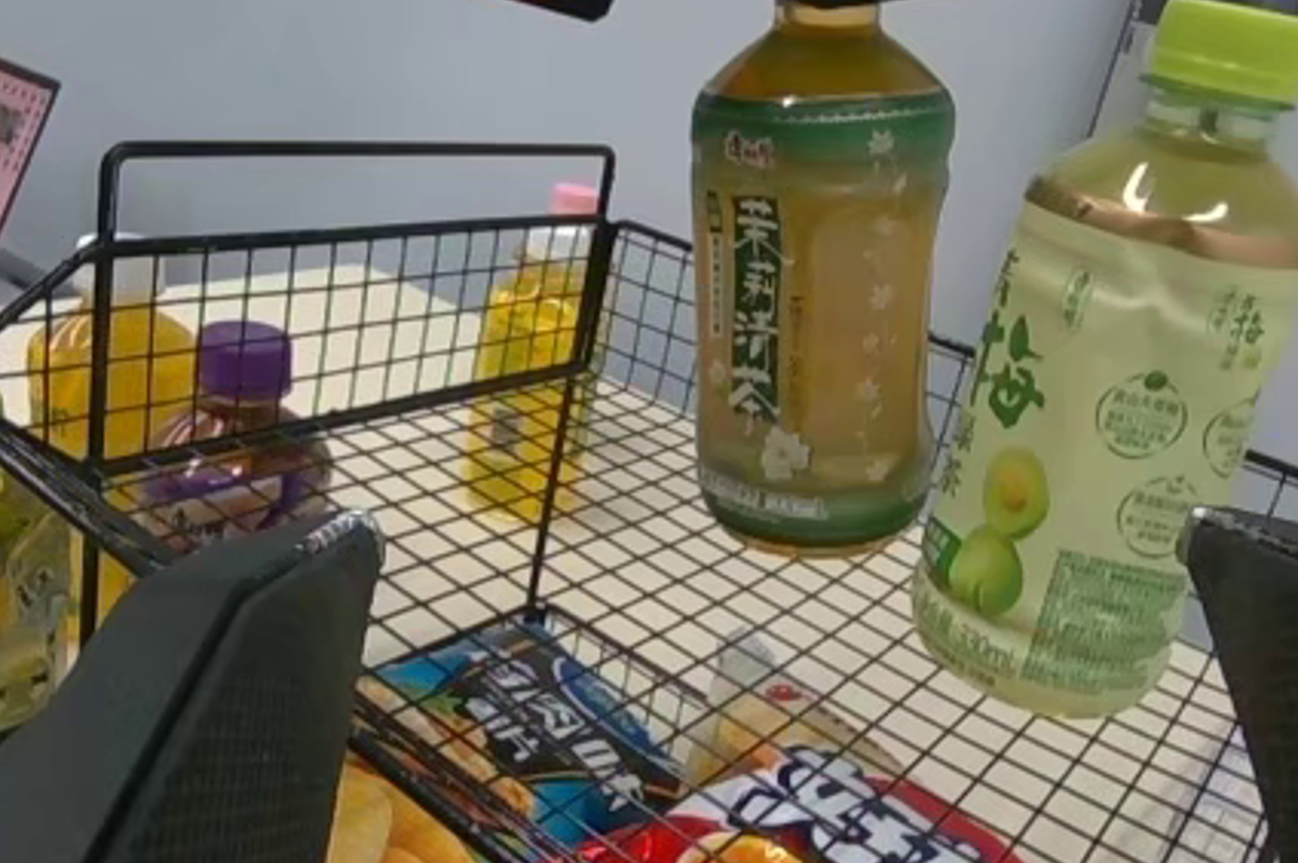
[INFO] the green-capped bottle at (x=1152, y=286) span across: 2.1in.
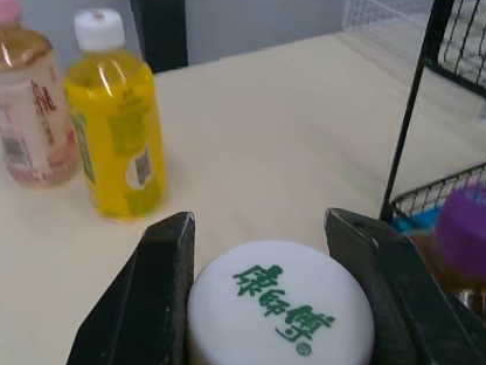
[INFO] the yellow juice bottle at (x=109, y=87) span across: 2.2in.
